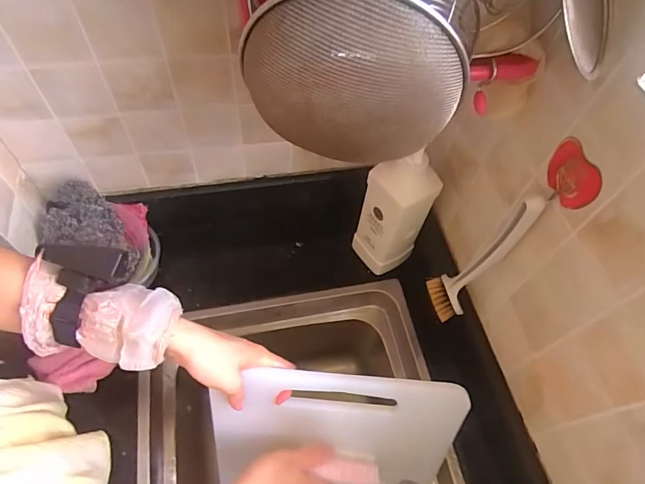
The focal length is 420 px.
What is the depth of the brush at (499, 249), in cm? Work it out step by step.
Edge pixels: (430, 299), (549, 201)
Real size parallel to the image plane ≈ 18.1 cm
Size in the image = √((549 - 430)² + (299 - 201)²) = 154 px
Depth = focal length · real size / size in the image = 420 · 18.1 / 154 = 49.4 cm
